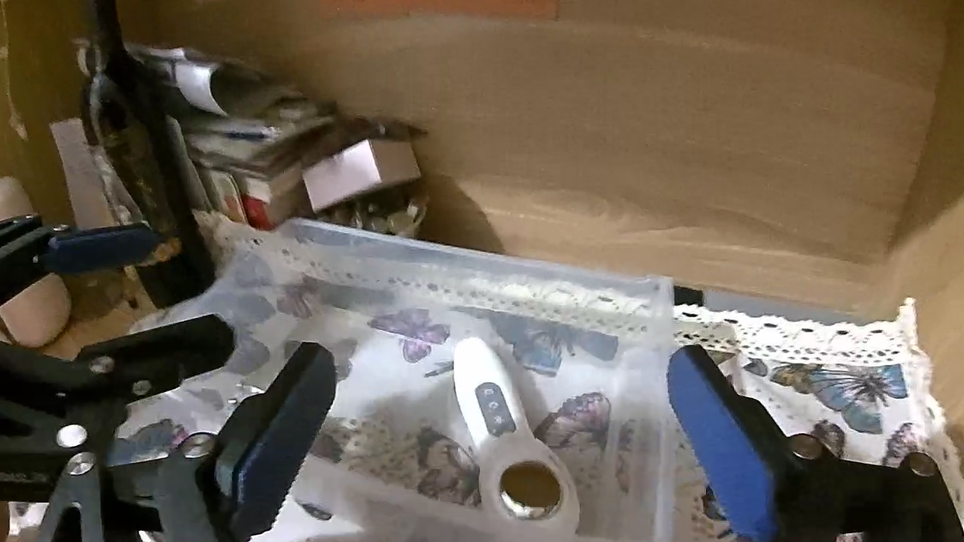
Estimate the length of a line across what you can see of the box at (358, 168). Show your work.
Actual size ≈ 3.8 cm
Edges: (351, 146), (367, 193)
Size in pixels = sqrt((367 - 351)^2 + (193 - 146)^2) = 50 px
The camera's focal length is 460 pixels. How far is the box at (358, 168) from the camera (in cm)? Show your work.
Depth = focal length * actual size / size in pixels = 460 * 3.8 / 50 = 35.0 cm
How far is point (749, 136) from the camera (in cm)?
30.8
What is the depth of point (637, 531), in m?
0.19
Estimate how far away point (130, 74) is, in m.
0.25
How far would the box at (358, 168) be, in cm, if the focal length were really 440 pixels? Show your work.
Depth = focal length * actual size / size in pixels = 440 * 3.8 / 50 = 33.4 cm
